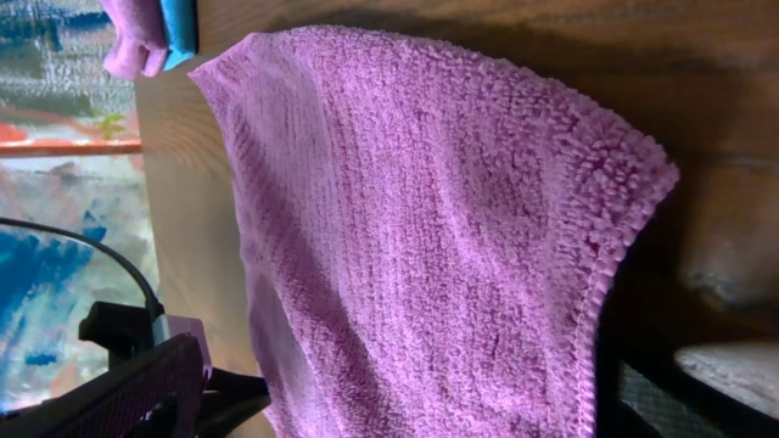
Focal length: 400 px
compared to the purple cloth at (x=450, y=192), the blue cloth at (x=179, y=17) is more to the left in this shot.
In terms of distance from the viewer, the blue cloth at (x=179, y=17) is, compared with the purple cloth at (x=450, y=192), farther.
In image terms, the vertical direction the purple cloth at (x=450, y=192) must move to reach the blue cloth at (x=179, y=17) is up.
